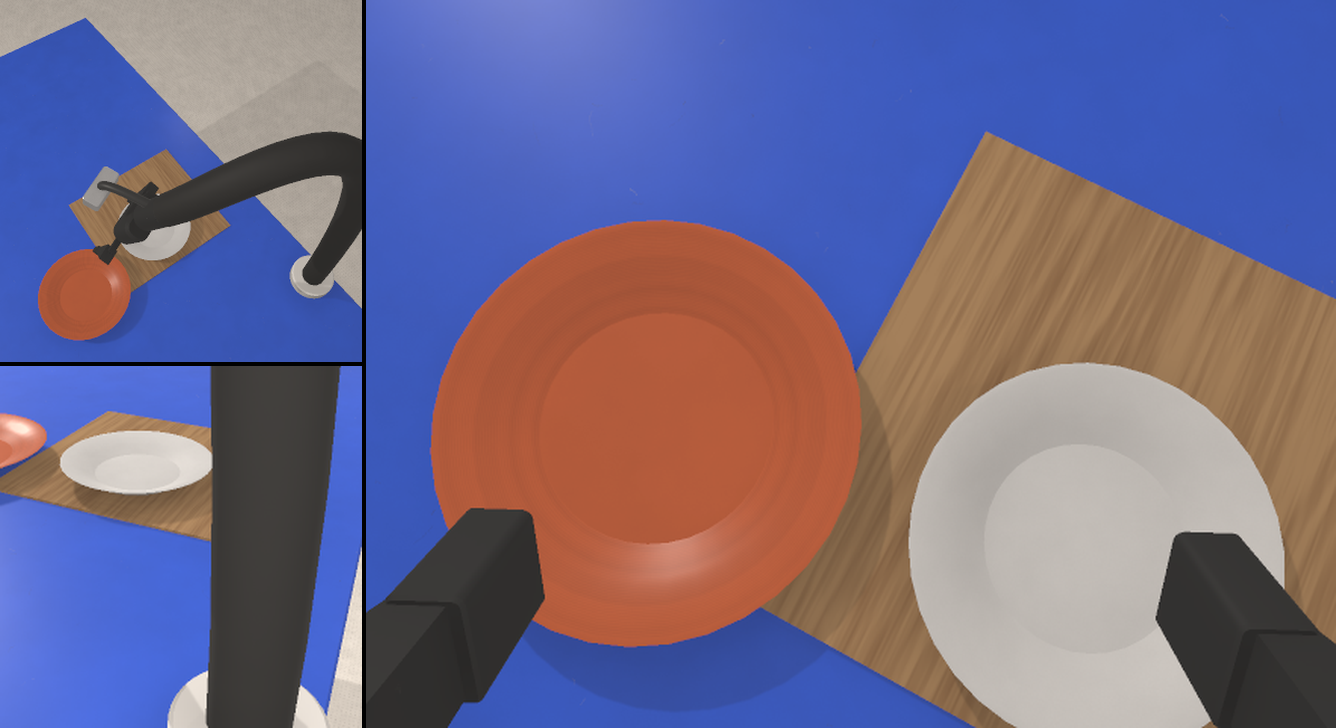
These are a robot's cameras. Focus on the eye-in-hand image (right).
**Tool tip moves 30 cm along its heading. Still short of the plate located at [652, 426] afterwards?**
nope

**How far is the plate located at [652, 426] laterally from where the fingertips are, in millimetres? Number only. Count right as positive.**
-96

